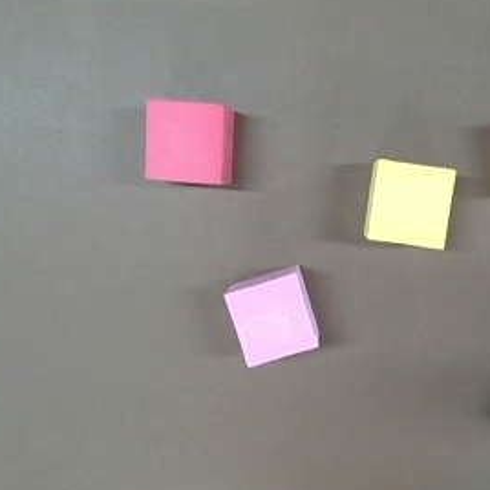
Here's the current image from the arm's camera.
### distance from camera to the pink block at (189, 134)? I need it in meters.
0.536 m, roughly.

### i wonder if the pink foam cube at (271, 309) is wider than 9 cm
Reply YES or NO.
NO

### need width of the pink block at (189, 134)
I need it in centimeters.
About 6.5 cm.

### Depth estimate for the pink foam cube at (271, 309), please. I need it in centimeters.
It's 56.3 cm away.

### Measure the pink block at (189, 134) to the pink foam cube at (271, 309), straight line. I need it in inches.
About 5.8 in.

